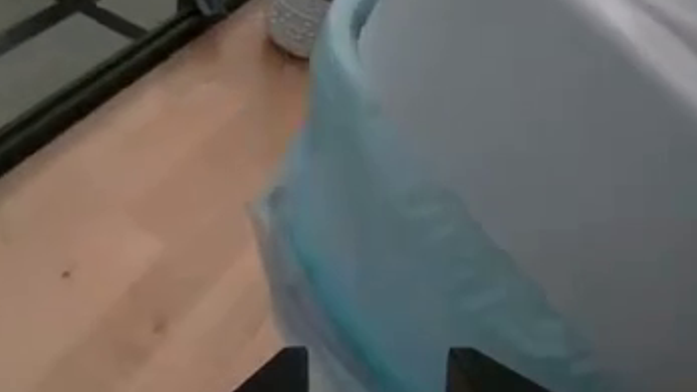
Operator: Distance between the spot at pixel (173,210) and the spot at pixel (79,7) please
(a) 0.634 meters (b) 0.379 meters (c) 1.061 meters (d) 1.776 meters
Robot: d
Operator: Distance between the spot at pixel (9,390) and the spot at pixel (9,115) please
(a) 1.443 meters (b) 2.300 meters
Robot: a
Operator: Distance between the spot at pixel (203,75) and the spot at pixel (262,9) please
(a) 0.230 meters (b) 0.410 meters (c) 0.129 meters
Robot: c
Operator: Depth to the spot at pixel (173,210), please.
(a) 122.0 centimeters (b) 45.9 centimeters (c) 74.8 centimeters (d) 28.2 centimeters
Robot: b
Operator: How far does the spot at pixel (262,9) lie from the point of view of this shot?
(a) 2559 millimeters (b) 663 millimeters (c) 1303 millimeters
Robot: b
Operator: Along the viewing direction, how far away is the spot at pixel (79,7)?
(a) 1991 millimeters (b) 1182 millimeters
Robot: a
